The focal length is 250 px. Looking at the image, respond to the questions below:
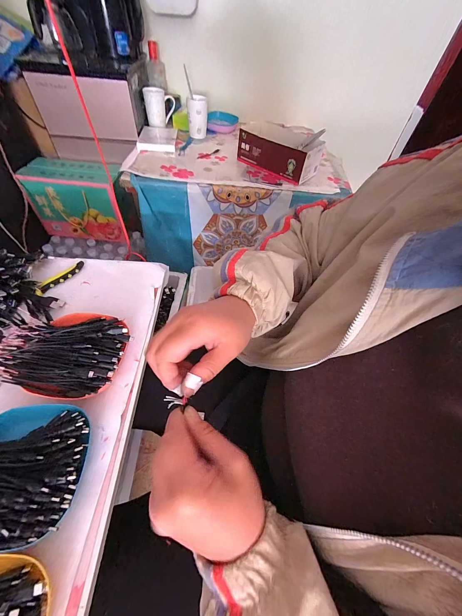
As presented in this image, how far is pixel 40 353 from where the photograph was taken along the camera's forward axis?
34.6cm

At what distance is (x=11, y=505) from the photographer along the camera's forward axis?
247 millimetres

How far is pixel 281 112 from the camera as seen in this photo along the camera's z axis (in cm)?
119.5

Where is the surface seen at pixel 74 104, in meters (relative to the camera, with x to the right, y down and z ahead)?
(-0.493, -0.643, 0.774)

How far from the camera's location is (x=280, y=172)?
2.546 ft

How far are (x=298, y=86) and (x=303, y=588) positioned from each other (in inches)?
58.35

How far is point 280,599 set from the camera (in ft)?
0.516

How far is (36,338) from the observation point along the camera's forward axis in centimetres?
35.8

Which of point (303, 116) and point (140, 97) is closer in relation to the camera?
point (140, 97)

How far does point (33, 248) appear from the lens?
3.111 ft

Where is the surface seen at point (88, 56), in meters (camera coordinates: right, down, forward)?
(-0.463, -0.820, 0.800)

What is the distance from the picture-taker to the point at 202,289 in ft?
3.220

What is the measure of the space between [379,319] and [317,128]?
156.3cm

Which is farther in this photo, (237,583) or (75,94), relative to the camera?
(75,94)

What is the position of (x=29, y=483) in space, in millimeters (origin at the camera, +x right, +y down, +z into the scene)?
(-211, 184, 257)

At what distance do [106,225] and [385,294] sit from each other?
101.0 cm

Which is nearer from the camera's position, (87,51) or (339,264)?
(339,264)

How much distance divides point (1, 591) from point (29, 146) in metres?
1.150

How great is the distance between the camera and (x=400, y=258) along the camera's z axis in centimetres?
18.1

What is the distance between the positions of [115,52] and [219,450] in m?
1.156

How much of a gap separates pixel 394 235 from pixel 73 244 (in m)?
1.089

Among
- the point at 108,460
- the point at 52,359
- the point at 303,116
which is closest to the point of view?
the point at 108,460

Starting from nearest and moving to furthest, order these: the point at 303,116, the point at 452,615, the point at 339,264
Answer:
the point at 452,615
the point at 339,264
the point at 303,116
